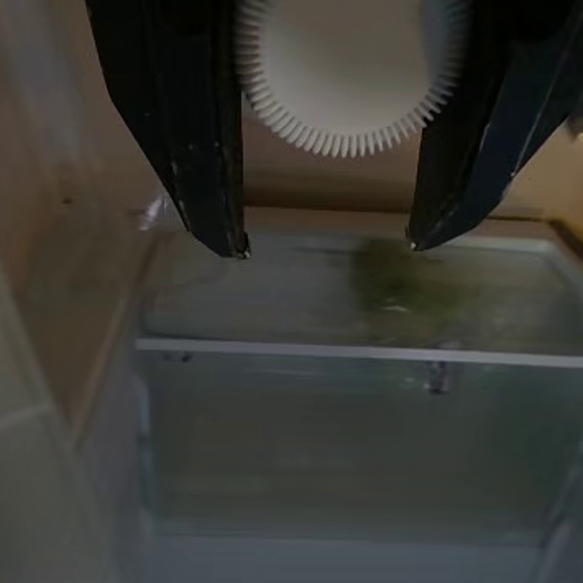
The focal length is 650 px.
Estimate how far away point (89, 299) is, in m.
0.405
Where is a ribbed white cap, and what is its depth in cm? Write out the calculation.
Position in the image: (352, 35)
Opposite edges: (237, 36), (465, 36)
Apparent size = 465 - 237 = 228 px
Real size: about 2.7 cm
Depth = focal length * real size / apparent size = 650 * 2.7 / 228 = 7.7 cm
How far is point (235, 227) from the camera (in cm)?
9.4
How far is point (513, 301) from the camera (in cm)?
63.5
